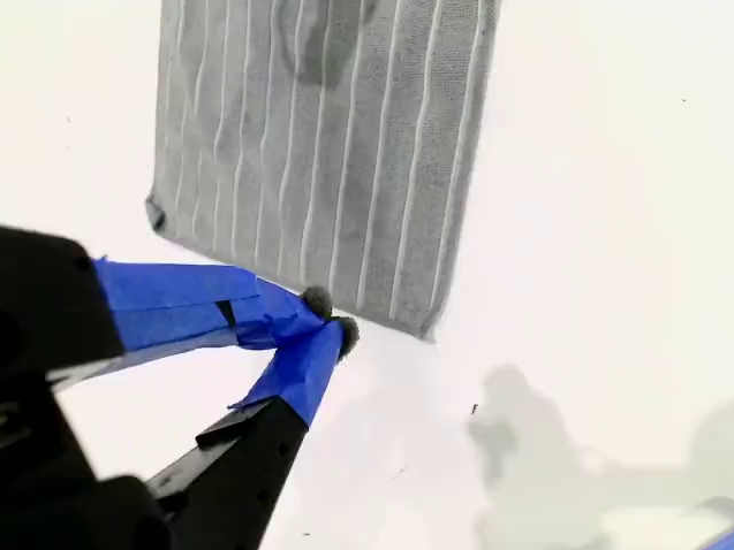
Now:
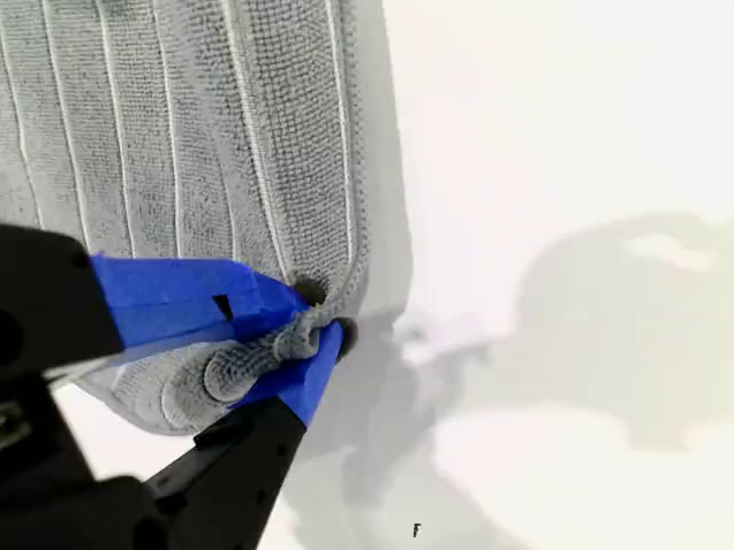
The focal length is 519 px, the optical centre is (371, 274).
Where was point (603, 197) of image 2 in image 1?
[654, 237]
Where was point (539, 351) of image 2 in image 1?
[601, 336]
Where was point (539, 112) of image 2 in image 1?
[621, 181]
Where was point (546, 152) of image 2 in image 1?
[622, 205]
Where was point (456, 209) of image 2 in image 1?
[561, 234]
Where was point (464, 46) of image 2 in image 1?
[581, 138]
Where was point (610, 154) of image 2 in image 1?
[661, 211]
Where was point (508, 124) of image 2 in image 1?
[601, 186]
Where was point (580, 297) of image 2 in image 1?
[633, 301]
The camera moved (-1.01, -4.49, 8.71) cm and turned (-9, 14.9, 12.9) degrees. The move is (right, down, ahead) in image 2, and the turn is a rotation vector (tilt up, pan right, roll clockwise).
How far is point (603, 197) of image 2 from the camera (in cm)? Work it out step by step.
In image 1: (654, 237)
Lens distortion: small
With the camera's turn undone = (654, 237) rotated by (9, -14.9, -12.9) degrees = (481, 117)
Disparity in x = 481 - 603 = -122 px
Pixels from centre = 481 - 371 = 110 px
Depth = (focal length × move right - pixels from centre × move ahead) / disparity = (519 × (-1.01) - 110 × 8.71) / (-122) = (-524.19 - 958.1) / (-122) = -1482.29 / (-122) = 12.1 cm
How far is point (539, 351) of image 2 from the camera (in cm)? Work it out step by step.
In image 1: (601, 336)
Lens distortion: small
With the camera's turn undone = (601, 336) rotated by (9, -14.9, -12.9) degrees = (452, 218)
Disparity in y = 218 - 351 = -133 px
Pixels from centre = 218 - 274 = -56 px
Depth = (focal length × move down - pixels from centre × move ahead) / disparity = (519 × (-4.49) - (-56) × 8.71) / (-133) = (-2330.31 - (-487.76)) / (-133) = -1842.55 / (-133) = 13.9 cm
